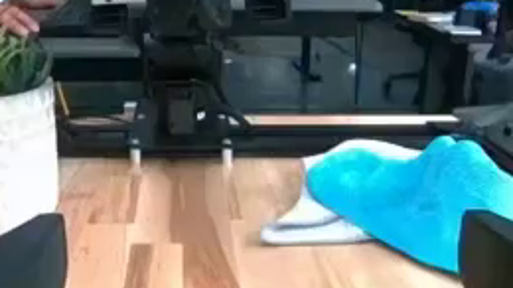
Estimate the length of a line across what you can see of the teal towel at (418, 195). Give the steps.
Actual size ≈ 10.2 cm
Edge pixels: (390, 246), (452, 138)
Size in the image = √((452 - 390)² + (246 - 138)²) = 125 px
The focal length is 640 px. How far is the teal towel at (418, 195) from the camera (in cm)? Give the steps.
Depth = focal length · actual size / size in the image = 640 · 10.2 / 125 = 52.2 cm
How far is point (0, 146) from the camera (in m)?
0.515
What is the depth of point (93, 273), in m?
0.492
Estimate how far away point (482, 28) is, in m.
2.339
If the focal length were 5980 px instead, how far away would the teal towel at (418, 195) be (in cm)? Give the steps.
Depth = focal length · actual size / size in the image = 5980 · 10.2 / 125 = 488.0 cm
